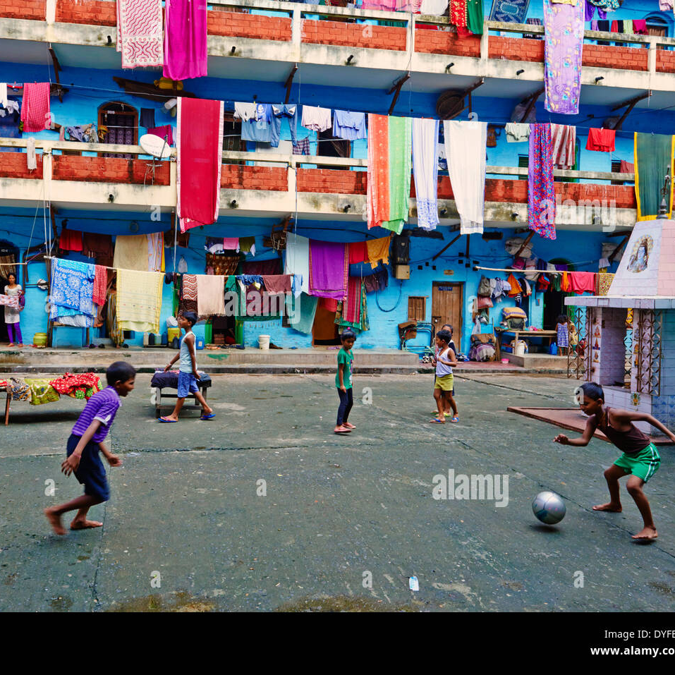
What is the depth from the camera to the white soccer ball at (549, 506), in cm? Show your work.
Edges: (531, 508), (566, 508)
Actual span across the line of sight ~ 28.5 cm
Span in pixels = 566 - 531 = 35 px
Focal length ~ 570 px
Distance from the camera = focal length * actual span / span in pixels = 570 * 28.5 / 35 = 464.1 cm
